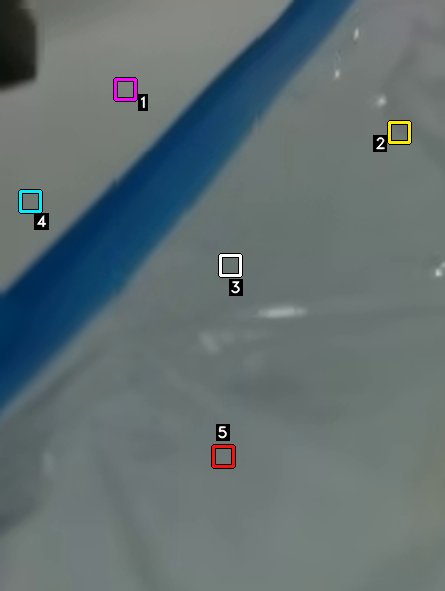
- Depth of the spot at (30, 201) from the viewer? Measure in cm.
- about 41.3 cm
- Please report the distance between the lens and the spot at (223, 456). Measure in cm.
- about 28.0 cm
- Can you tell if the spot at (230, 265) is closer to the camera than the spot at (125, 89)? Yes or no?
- yes
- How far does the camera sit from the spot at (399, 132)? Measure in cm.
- about 35.9 cm
